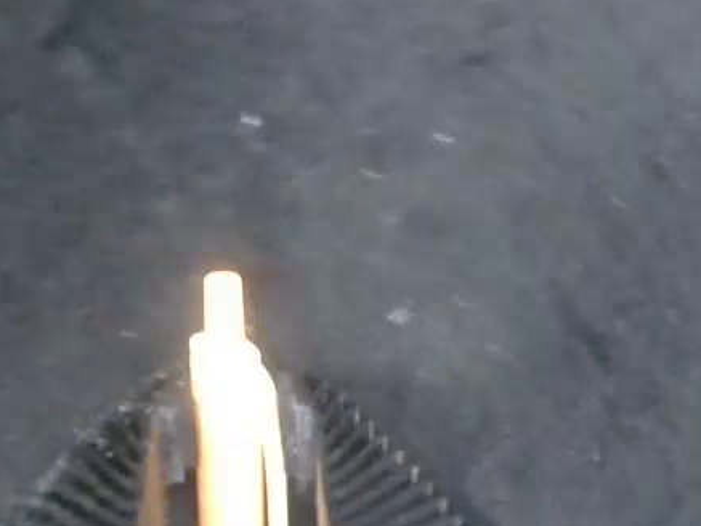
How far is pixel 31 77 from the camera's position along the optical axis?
0.346 feet

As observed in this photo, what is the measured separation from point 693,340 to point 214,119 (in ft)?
0.299

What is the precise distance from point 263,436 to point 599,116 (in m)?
0.075

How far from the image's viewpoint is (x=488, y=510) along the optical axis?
13.5 cm

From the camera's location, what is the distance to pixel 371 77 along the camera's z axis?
0.114 metres

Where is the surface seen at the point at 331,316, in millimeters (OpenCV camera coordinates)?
(-3, 9, 121)

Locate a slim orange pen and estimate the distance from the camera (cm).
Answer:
(220,321), 11.7 cm

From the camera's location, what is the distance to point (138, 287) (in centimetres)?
11.5

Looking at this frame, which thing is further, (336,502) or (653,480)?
(653,480)

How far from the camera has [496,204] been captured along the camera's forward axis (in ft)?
0.399

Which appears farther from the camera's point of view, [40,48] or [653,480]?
[653,480]

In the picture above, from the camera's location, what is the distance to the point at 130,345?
0.117m

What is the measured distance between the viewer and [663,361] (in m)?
0.133

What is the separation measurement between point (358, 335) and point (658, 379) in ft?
0.180

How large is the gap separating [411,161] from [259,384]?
4.3 centimetres

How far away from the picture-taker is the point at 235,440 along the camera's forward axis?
0.377 feet

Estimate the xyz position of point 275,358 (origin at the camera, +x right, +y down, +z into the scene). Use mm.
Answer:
(-12, 16, 119)
